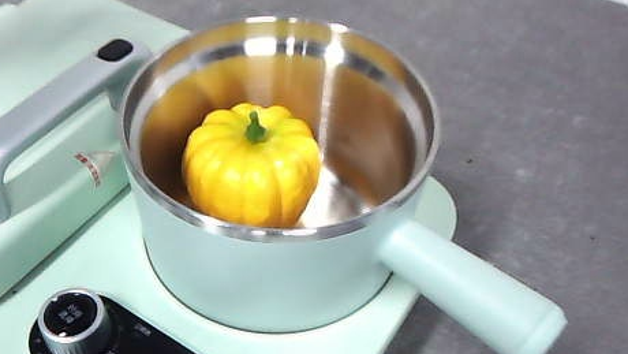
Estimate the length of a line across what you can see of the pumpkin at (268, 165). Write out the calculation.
Physical size: about 7.8 cm
Edge pixels: (183, 155), (320, 172)
Apparent size = sqrt((320 - 183)^2 + (172 - 155)^2) = 138 px
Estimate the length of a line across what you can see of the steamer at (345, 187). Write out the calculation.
Physical size: about 15.3 cm
Edge pixels: (328, 322), (366, 37)
Apparent size = sqrt((366 - 328)^2 + (322 - 37)^2) = 288 px
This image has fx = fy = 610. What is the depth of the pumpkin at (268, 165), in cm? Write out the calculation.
Depth = focal length * physical size / apparent size = 610 * 7.8 / 138 = 34.5 cm
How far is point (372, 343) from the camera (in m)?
0.324
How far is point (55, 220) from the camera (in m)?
0.345
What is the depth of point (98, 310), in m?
0.310
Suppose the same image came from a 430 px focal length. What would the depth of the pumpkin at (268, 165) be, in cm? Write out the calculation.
Depth = focal length * physical size / apparent size = 430 * 7.8 / 138 = 24.3 cm
